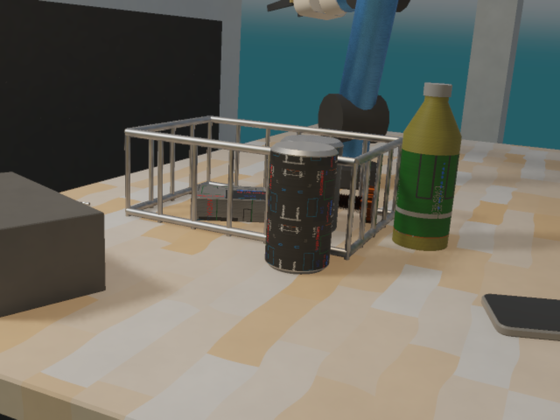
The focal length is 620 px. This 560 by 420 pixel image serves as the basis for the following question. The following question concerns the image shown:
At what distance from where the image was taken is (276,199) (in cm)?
59.6

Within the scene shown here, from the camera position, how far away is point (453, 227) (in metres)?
0.805

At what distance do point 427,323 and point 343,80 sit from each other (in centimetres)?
53.6

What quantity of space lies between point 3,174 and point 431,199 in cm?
45.5

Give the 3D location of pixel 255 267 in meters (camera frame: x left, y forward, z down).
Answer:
(0.024, 0.621, 0.057)

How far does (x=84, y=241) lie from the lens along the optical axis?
1.698 feet

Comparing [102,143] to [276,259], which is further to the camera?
[102,143]

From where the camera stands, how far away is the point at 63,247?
0.505 meters

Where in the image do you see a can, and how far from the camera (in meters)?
(300, 206), 0.586 meters

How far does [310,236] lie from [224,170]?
1.655ft

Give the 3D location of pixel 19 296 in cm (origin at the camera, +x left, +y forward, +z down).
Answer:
(20.4, 48.8, 6.8)

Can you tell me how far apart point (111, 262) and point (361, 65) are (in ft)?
1.672

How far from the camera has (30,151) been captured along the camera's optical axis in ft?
4.052

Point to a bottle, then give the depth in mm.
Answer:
(428,173), 679 mm

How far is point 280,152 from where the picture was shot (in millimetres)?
583

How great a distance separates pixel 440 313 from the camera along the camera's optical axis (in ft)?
1.758

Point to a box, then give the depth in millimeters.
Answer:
(242, 203), 767 millimeters

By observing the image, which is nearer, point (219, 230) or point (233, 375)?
point (233, 375)

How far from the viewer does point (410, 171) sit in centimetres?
68.9
